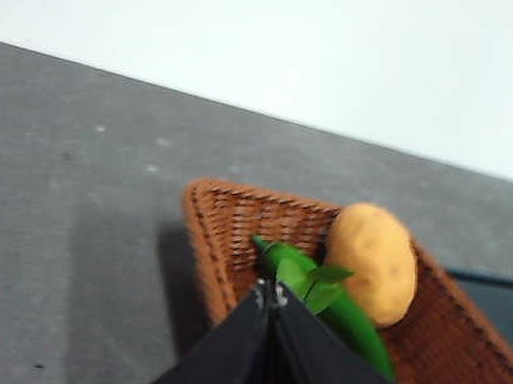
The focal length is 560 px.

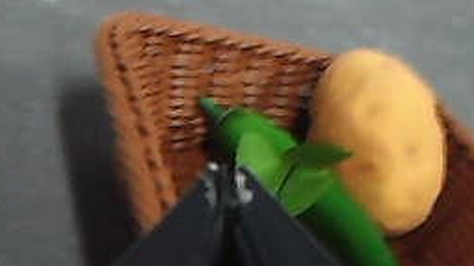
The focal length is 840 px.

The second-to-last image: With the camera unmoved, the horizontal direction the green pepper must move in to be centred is left.
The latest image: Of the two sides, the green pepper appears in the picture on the right.
